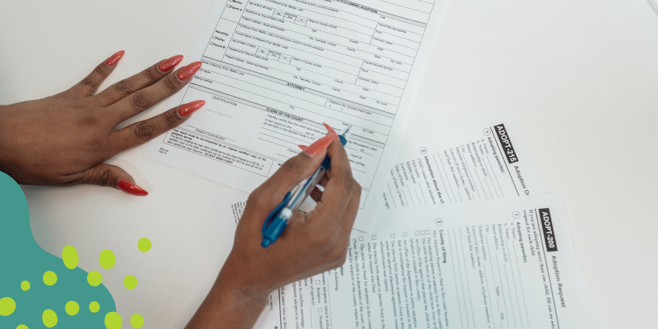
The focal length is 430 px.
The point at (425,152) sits 43.3 cm from the camera.
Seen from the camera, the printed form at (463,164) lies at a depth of 42.5 cm.
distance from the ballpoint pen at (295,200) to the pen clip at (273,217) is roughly 2.2 cm
